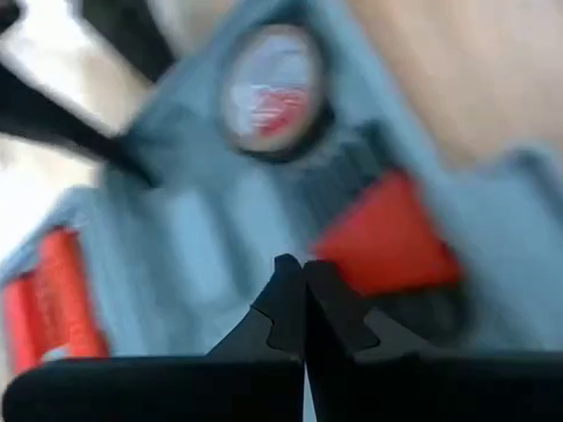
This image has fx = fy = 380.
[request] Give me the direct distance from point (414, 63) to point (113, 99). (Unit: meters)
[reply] 0.161 meters
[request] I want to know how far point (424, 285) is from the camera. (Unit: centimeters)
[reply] 10.1 centimeters
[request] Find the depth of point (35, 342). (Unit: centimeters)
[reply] 17.3 centimeters
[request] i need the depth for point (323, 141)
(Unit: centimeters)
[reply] 12.7 centimeters
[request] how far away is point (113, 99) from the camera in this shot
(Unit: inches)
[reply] 8.1 inches
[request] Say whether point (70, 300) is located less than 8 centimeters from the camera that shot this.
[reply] no
